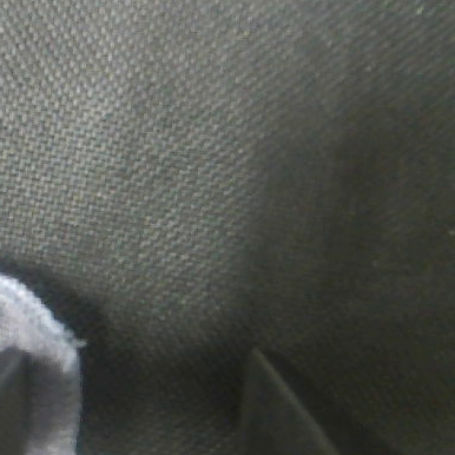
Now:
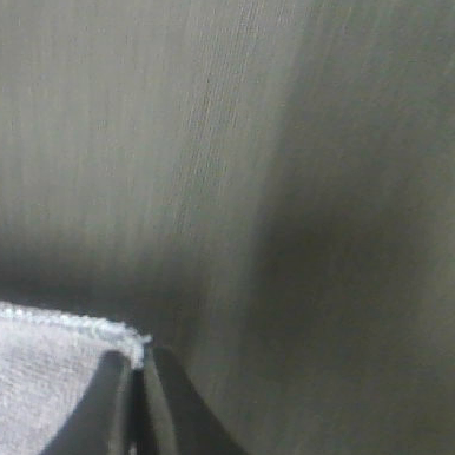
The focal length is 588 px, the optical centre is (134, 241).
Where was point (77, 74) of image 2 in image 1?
out of view
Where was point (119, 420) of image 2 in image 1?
on the gripper
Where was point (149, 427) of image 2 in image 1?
on the gripper
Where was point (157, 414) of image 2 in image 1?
on the gripper
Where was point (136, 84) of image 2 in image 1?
out of view
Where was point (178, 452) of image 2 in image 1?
on the gripper
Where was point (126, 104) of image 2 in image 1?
out of view
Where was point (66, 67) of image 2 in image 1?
out of view
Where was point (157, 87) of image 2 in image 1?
out of view
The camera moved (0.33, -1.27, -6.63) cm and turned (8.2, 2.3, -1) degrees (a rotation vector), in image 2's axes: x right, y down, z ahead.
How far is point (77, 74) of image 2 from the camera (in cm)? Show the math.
Same point in image 1: out of view, so can't triangulate
Depth by eye: about 17.4 cm
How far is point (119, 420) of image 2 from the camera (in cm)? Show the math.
Same point in image 1: it moves with the camera, so can't triangulate
Depth by eye: about 9.0 cm
